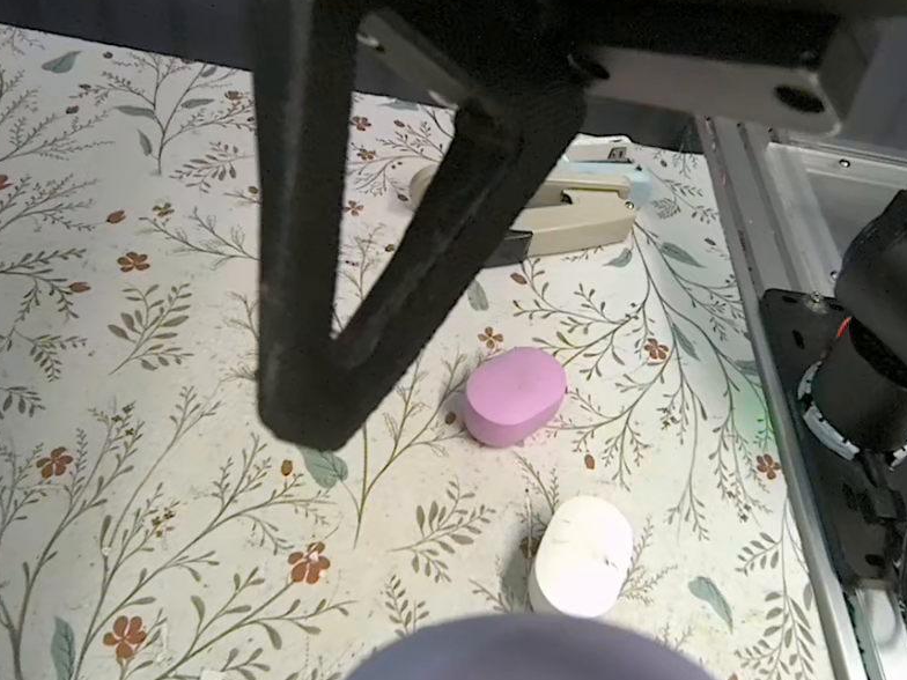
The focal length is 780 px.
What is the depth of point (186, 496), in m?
0.362
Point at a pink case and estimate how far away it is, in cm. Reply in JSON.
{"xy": [511, 398], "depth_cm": 40.8}
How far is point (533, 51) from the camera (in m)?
0.136
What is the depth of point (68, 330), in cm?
41.0
